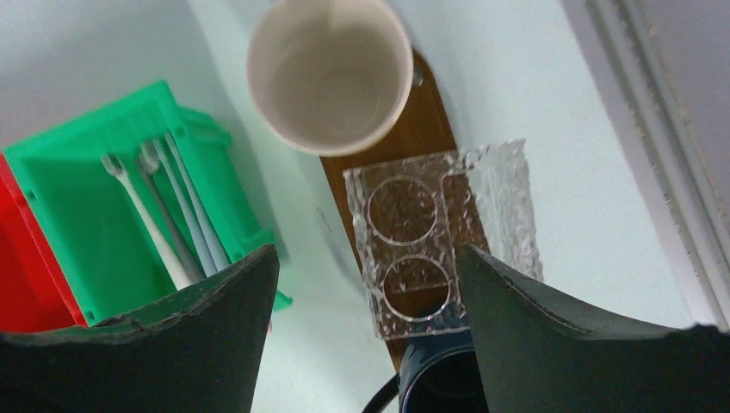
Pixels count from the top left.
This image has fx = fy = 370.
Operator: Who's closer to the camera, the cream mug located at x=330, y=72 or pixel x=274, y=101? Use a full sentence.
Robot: Measured from the camera, the closer of the cream mug located at x=330, y=72 and pixel x=274, y=101 is pixel x=274, y=101.
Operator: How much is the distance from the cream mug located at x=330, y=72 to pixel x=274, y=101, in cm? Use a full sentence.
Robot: The distance separating the cream mug located at x=330, y=72 and pixel x=274, y=101 is roughly 7.9 cm.
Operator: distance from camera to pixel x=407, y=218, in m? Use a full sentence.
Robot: The depth of pixel x=407, y=218 is 0.206 m.
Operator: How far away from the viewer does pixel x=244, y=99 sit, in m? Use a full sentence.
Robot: The range from the camera to pixel x=244, y=99 is 0.307 m.
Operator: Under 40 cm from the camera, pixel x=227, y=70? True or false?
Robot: true
